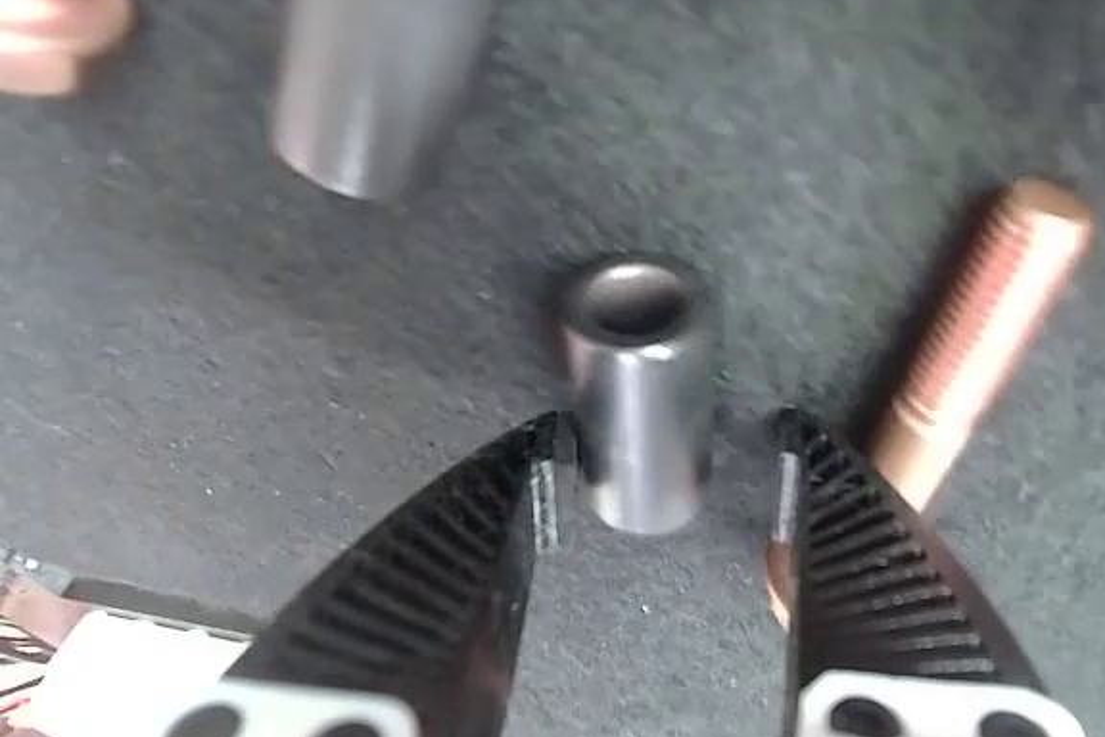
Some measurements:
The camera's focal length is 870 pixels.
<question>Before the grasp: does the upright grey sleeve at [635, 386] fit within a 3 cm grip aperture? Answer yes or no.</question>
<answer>Yes.</answer>
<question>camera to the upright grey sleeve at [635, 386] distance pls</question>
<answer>~11.4 cm.</answer>
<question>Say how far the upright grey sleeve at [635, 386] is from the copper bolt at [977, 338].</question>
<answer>~4.3 cm.</answer>
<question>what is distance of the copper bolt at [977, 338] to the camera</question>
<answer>~10.8 cm.</answer>
